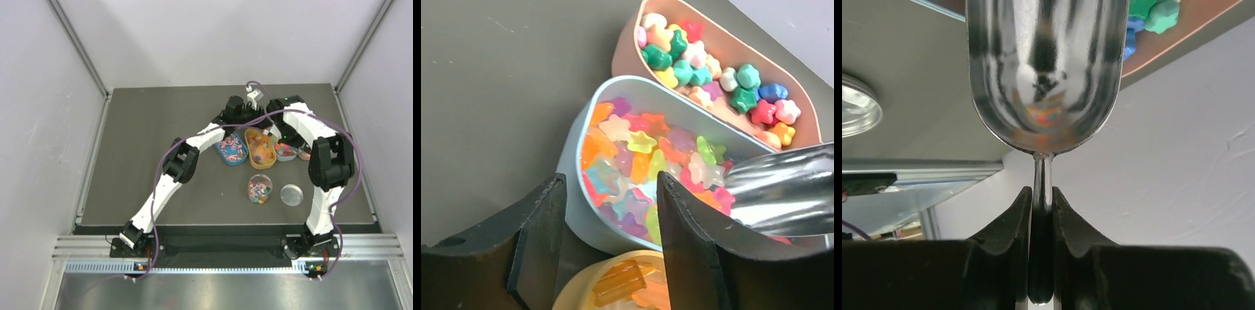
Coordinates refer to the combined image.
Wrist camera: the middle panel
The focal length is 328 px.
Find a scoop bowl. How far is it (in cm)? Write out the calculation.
Pixel: (805, 188)
Endpoints: (796, 150), (806, 235)
Span in pixels = sqrt((806 - 796)^2 + (235 - 150)^2) = 86 px
Physical span: about 5.8 cm
Distance from the camera = focal length * physical span / span in pixels = 328 * 5.8 / 86 = 22.1 cm
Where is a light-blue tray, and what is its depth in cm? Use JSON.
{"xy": [579, 209], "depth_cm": 16.0}
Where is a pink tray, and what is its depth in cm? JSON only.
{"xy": [629, 37], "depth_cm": 22.3}
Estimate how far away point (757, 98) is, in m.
0.300
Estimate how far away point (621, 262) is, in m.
0.157
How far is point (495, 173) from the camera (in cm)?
17.7
